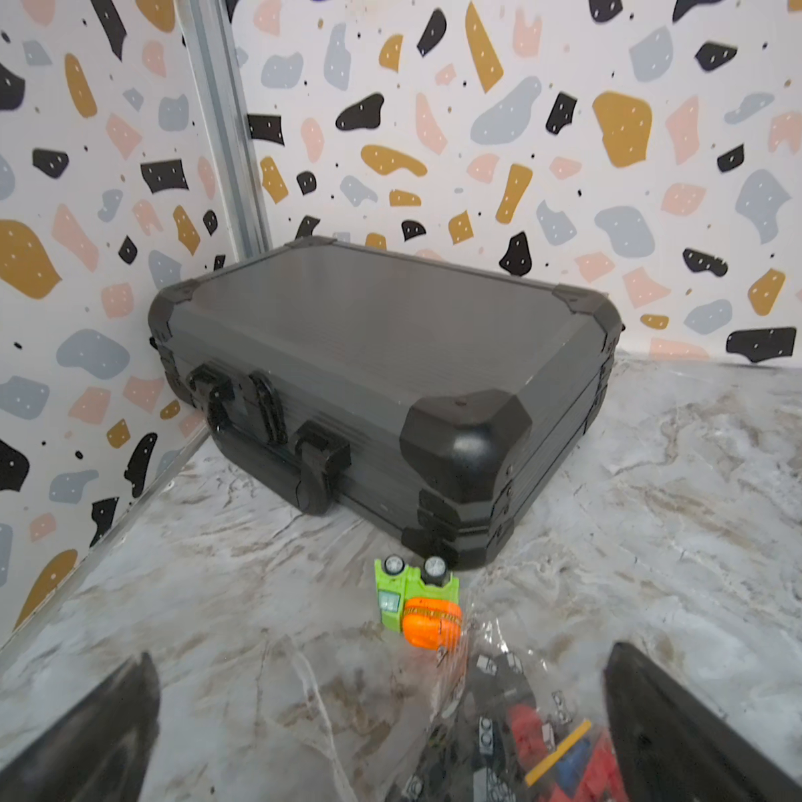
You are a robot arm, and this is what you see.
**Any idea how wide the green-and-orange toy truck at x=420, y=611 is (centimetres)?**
About 4.1cm, judging by the image.

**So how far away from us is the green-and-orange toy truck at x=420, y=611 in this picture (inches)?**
The green-and-orange toy truck at x=420, y=611 sits about 8.9in away.

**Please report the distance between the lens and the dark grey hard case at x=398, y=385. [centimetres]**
Somewhere near 25.3cm.

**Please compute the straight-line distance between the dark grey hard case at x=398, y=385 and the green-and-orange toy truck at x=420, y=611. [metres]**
roughly 0.111m

